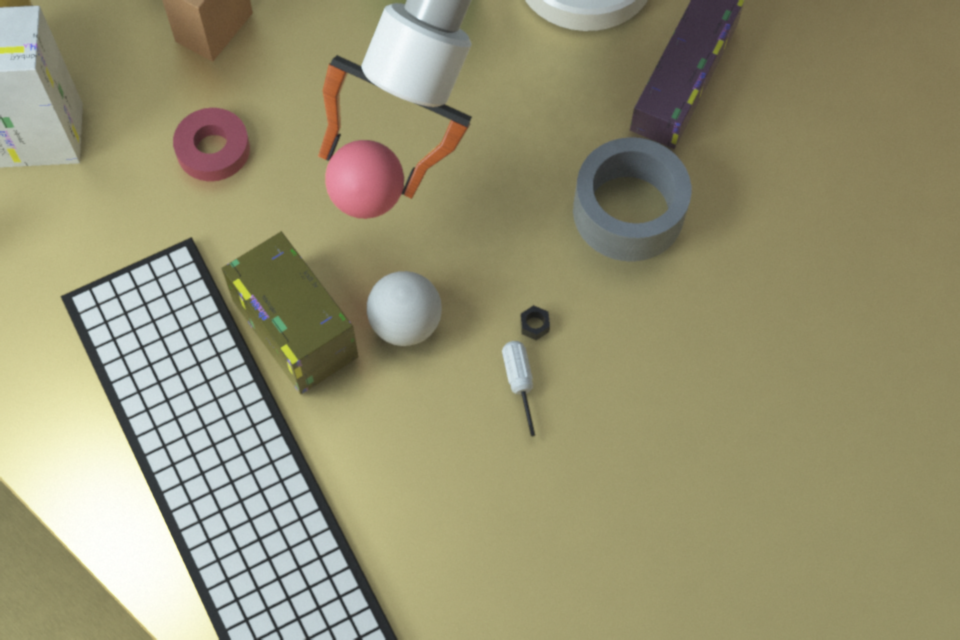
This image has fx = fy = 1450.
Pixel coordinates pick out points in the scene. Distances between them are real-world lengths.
the spot at [198, 302] → the spot at [530, 310] length: 0.30 metres.
the nut at [534, 314] distance to camera: 1.32 metres.
the box at [685, 70] range from camera: 1.39 metres.
the ball at [364, 179] depth estimate: 1.19 metres.
the spot at [530, 310] range from camera: 1.31 metres.
depth of the spot at [6, 63]: 1.24 metres.
the spot at [23, 139] depth (from camera): 1.34 metres.
